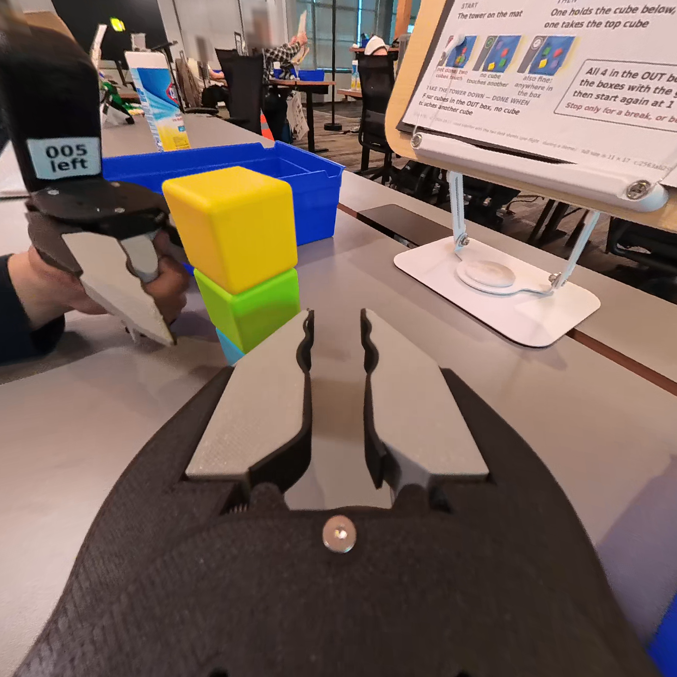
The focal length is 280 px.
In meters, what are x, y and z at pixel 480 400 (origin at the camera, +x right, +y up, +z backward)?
(0.041, -0.018, -0.082)

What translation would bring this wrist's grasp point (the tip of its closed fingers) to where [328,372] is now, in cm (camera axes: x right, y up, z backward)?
(-0.9, -4.6, -11.0)

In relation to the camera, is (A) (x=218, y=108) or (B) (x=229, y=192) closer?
(B) (x=229, y=192)

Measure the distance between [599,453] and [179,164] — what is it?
62.7 centimetres

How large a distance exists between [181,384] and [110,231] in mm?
127

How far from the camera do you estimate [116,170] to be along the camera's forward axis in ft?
1.365

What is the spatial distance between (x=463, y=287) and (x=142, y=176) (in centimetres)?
49.9

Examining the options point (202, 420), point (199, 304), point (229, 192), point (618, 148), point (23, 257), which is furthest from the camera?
point (199, 304)

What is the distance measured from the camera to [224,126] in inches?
47.47

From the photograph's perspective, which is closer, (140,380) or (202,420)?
(202,420)

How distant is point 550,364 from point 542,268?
0.201 m

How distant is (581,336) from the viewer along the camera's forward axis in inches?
12.20

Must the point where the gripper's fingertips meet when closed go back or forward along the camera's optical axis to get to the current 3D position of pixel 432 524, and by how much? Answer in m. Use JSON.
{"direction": "back", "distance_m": 0.102}

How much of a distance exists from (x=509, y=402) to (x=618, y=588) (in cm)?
12.1

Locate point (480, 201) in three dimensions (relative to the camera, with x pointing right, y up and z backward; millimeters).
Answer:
(1073, 1033, -2142)

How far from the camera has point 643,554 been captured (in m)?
0.169

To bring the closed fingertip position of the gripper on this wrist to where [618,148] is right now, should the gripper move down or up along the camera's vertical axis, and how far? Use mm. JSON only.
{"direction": "up", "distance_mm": 121}

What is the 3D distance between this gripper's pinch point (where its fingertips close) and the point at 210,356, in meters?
0.175

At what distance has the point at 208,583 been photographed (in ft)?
0.144

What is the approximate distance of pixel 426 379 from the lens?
8.9 centimetres

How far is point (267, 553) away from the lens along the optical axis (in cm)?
4.7

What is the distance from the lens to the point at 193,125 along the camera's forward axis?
1215 mm

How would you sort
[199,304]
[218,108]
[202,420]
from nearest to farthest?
[202,420] < [199,304] < [218,108]

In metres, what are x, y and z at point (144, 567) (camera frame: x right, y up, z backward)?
(-0.031, -0.037, -0.046)

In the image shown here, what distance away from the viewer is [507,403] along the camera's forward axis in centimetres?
24.4

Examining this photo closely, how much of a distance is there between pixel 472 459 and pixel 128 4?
7490 millimetres

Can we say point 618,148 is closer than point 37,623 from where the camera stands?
No
